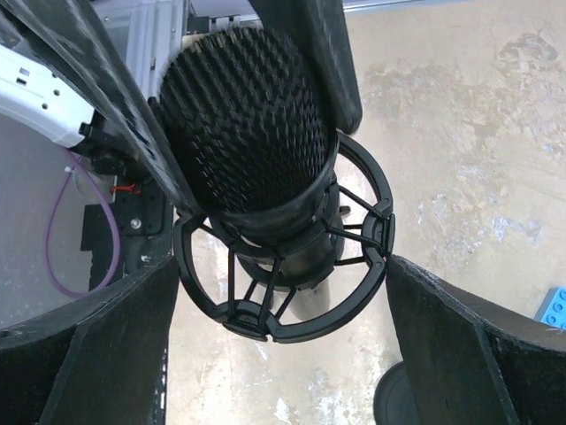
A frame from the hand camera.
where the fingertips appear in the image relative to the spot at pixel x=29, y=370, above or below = above
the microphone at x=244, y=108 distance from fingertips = 0.08 metres
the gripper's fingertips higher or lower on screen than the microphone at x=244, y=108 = lower
